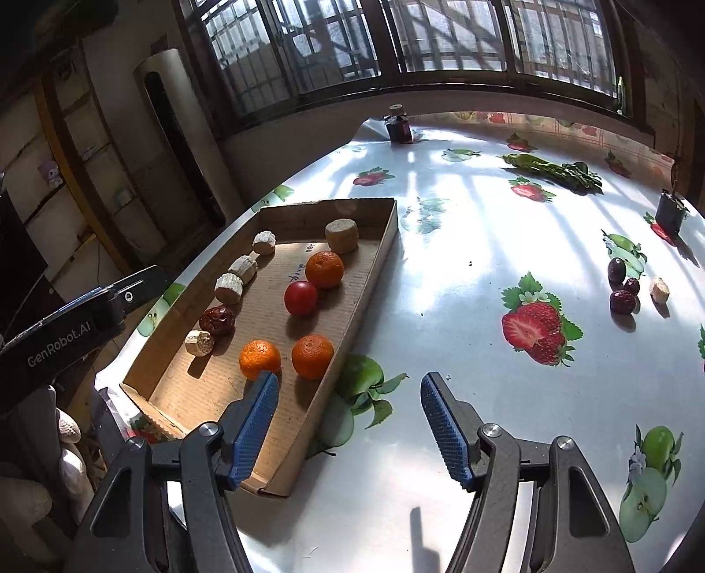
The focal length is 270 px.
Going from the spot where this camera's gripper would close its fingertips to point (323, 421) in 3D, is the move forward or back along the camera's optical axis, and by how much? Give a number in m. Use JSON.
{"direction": "forward", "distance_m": 0.045}

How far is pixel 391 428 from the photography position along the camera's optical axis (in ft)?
0.522

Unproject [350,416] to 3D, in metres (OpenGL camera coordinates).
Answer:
(0.002, -0.075, -0.172)

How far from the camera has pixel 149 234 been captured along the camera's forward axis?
1489 millimetres

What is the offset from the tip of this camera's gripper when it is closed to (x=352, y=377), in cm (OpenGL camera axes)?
(0.2, -1.7, -6.3)

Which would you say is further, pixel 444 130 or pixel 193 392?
pixel 444 130

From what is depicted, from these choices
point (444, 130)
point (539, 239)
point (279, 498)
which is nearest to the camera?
point (279, 498)

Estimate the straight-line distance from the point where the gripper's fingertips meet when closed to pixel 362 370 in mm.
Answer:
66

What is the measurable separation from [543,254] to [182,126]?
196.7 cm

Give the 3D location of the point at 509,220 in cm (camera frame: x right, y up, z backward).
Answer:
(19.2, 10.0, -27.1)

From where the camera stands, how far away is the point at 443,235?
277 mm

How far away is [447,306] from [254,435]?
179 mm

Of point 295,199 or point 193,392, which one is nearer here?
point 193,392

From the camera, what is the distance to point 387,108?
1069 mm

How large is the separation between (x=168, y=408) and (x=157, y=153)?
6.375 feet

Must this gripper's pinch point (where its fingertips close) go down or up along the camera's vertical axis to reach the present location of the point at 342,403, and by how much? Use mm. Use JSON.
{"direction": "down", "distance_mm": 32}

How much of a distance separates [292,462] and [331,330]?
0.115m

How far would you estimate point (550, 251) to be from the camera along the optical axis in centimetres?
22.1

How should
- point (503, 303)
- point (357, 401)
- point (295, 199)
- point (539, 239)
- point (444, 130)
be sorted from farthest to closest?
point (444, 130) → point (295, 199) → point (539, 239) → point (503, 303) → point (357, 401)

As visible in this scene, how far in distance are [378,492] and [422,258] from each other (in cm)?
21.1

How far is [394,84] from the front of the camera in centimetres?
104.7

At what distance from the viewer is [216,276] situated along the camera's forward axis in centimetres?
30.8

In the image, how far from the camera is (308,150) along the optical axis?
145.6 centimetres

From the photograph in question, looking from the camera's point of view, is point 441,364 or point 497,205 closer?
point 441,364

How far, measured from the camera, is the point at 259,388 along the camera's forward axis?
0.099 metres

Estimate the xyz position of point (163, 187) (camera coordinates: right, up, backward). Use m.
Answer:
(-1.293, 0.819, -1.443)

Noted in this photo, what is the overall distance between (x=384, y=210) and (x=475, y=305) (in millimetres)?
154
